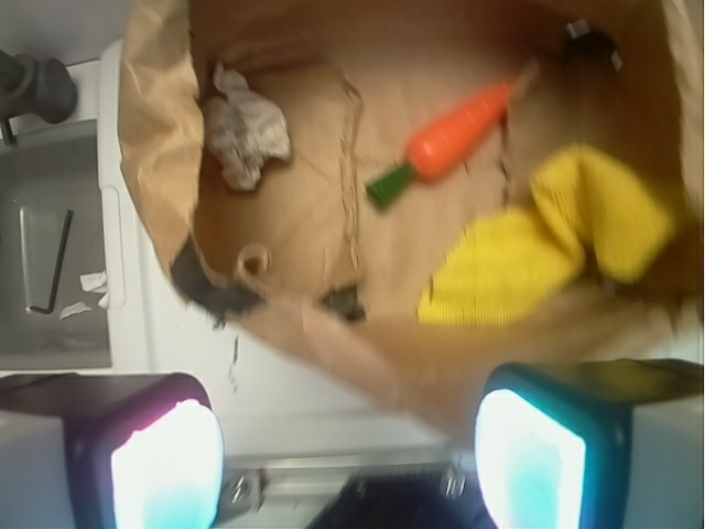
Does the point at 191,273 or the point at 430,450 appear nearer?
the point at 191,273

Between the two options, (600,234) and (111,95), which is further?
(111,95)

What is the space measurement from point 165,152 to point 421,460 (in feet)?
0.80

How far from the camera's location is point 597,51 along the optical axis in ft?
0.72

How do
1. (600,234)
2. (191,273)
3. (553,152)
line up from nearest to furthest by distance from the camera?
(191,273), (600,234), (553,152)

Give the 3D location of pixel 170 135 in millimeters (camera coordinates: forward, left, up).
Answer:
(135, 62, 51)

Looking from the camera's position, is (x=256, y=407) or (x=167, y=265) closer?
(x=167, y=265)

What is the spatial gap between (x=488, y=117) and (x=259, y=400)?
248mm

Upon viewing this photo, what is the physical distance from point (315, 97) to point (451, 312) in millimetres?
176

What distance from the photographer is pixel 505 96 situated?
23.4 cm

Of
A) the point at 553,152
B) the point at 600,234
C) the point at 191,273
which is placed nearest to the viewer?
the point at 191,273

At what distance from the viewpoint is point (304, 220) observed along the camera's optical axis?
10.05 inches

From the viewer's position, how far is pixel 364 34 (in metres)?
0.24

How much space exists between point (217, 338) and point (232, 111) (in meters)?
0.15

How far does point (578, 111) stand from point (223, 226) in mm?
261

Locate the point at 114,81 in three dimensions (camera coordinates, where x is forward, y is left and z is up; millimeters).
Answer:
(279, 179, 152)

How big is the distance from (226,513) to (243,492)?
2.0 cm

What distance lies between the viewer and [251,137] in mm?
229

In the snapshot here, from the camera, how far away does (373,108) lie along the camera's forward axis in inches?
10.09

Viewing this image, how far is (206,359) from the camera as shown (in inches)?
10.27

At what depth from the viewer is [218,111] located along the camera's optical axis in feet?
0.73

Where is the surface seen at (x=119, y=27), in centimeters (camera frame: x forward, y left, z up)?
(27.0, 17.3, 19.4)

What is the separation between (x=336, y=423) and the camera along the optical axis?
0.25 metres
